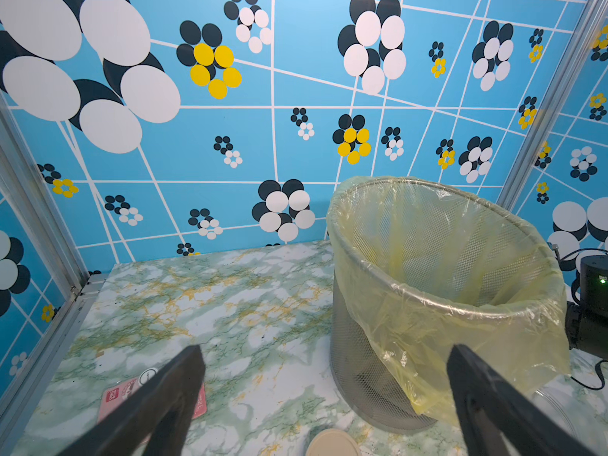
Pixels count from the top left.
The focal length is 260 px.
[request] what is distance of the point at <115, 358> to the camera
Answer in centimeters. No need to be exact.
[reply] 46
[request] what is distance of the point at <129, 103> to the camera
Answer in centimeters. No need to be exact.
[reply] 48
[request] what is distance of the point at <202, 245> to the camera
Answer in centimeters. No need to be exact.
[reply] 67
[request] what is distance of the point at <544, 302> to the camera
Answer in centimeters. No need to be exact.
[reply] 22
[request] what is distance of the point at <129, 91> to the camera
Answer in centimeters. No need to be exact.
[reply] 47
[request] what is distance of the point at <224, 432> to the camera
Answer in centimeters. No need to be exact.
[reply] 38
